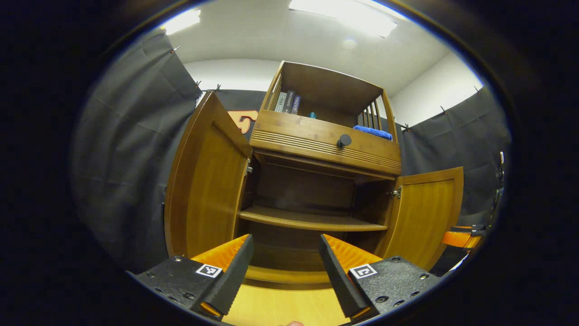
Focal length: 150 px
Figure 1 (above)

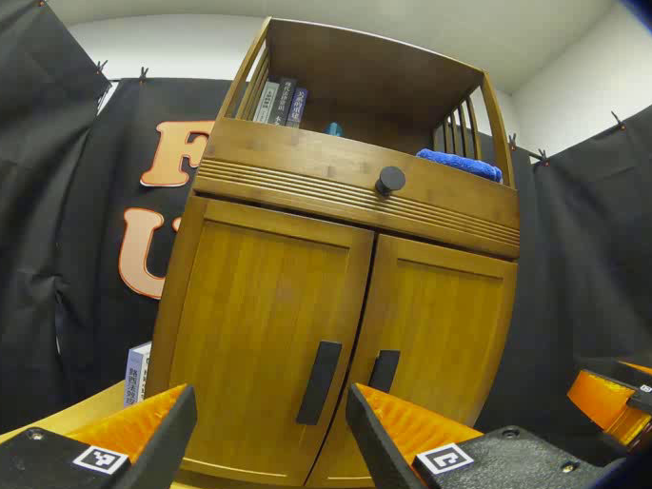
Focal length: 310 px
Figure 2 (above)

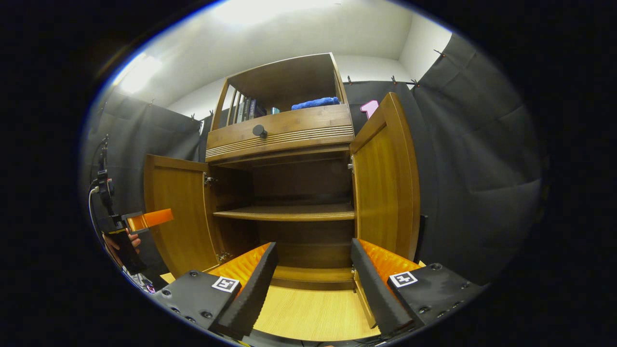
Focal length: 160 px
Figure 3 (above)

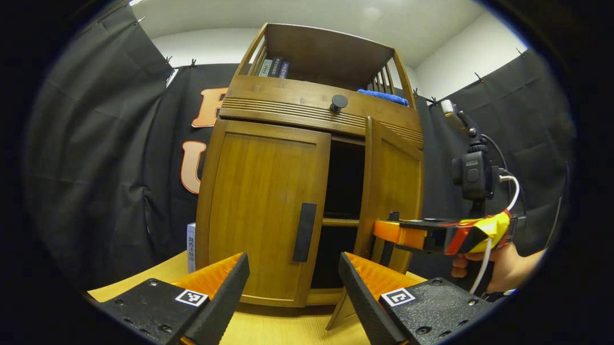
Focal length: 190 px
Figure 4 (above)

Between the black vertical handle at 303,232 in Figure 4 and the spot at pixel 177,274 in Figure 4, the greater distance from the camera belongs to the spot at pixel 177,274 in Figure 4.
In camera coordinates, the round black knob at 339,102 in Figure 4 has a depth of three hundred seventy-five millimetres.
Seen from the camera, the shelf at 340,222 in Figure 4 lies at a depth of three hundred ninety millimetres.
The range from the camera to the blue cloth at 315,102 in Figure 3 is five hundred forty-three millimetres.
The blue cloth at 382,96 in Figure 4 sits four hundred sixty-eight millimetres from the camera.
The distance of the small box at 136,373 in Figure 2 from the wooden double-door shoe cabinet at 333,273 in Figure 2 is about four hundred eighty-eight millimetres.
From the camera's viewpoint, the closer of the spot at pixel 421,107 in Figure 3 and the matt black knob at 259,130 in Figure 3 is the matt black knob at 259,130 in Figure 3.
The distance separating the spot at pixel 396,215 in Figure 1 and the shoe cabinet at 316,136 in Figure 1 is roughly four hundred nineteen millimetres.
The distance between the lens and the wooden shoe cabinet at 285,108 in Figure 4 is three hundred eighty-seven millimetres.
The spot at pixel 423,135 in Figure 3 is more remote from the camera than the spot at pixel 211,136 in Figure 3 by three hundred eighty-two millimetres.
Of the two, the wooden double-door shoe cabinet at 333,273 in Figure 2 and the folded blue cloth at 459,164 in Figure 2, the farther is the folded blue cloth.
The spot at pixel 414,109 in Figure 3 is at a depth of one thousand eleven millimetres.
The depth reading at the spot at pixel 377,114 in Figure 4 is four hundred twenty-four millimetres.
